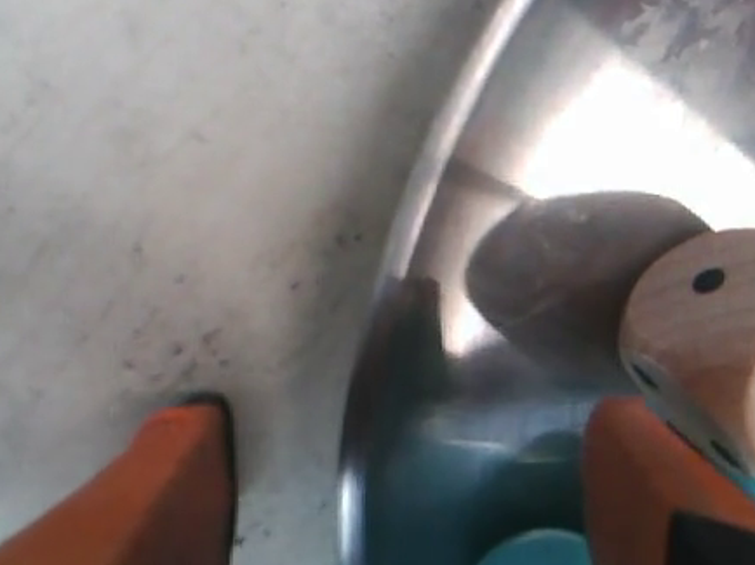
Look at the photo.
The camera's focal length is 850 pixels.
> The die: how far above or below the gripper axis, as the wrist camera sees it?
1.6 centimeters up
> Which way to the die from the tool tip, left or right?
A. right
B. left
A
